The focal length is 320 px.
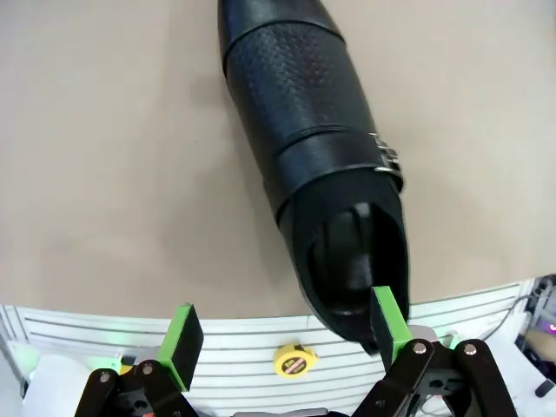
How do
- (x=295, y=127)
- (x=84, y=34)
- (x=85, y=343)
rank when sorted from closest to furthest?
(x=295, y=127) < (x=84, y=34) < (x=85, y=343)

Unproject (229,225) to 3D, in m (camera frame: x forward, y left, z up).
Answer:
(0.239, 0.037, -0.009)

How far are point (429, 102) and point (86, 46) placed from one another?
27.5 cm

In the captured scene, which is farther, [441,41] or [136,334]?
[136,334]

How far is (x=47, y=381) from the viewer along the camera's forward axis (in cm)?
35.0

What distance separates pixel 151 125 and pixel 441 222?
0.26m

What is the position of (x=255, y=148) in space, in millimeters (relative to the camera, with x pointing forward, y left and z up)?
(176, 13, 37)

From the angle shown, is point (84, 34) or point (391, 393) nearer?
point (391, 393)

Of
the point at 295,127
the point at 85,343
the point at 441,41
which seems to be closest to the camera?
the point at 295,127

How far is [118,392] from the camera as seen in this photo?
87 millimetres

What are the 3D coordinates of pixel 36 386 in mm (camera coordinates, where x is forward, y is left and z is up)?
(336, 382, -272)

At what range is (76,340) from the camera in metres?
0.41

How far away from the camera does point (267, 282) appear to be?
26.1 centimetres

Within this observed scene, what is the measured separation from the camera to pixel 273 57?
0.527ft

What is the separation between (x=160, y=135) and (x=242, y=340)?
0.34m

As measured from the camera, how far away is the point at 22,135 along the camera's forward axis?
0.614ft

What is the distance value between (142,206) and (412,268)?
0.24 meters

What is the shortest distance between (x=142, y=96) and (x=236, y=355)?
39.8 centimetres

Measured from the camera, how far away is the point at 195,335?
132 mm

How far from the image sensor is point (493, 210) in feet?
0.92

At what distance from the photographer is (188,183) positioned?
0.22m

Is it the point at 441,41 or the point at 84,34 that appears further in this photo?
the point at 441,41

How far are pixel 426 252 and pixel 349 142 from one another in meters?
0.18
